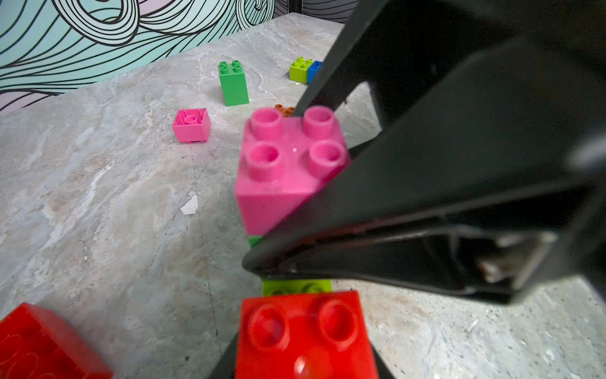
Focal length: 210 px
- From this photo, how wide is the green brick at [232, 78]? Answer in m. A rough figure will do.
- 0.03 metres
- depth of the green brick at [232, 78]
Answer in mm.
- 276 millimetres
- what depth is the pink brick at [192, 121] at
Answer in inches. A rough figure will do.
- 9 inches
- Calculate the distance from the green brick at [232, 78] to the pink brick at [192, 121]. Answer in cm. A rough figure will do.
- 8 centimetres
